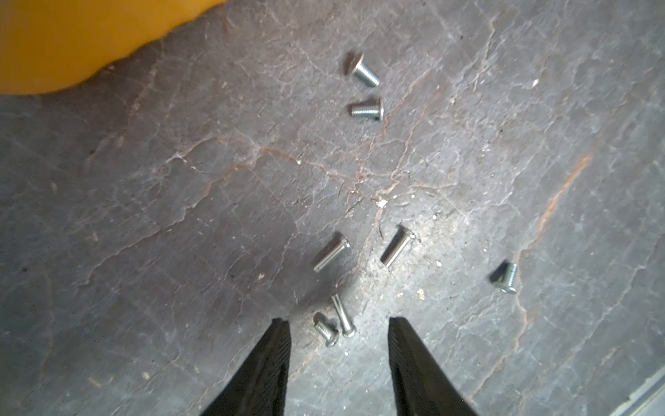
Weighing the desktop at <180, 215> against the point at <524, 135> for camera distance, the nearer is the desktop at <180, 215>.
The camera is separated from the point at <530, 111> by 13 centimetres.
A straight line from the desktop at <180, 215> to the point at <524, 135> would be 19 centimetres long.
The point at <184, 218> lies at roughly 11 centimetres from the camera.
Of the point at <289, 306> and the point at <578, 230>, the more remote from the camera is the point at <578, 230>.
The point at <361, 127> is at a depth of 12 centimetres.
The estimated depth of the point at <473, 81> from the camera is 13 centimetres.
